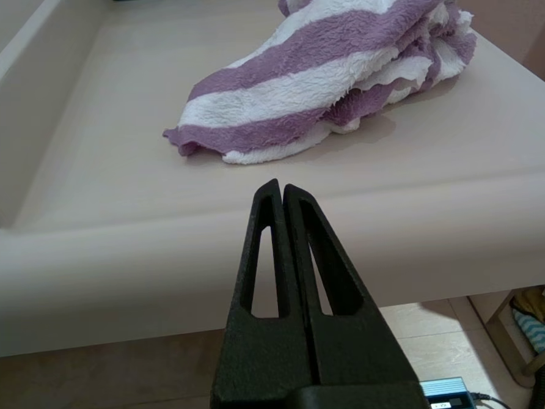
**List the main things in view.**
striped towel, white surface, black gripper, blue device with a cable, floor

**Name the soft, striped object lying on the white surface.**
a towel

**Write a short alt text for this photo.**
A black gripper points toward a crumpled purple and white striped towel on a smooth white surface.

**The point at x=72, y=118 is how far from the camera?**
about 28.2 cm

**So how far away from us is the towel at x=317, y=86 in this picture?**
about 21.3 cm

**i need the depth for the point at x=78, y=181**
about 23.5 cm

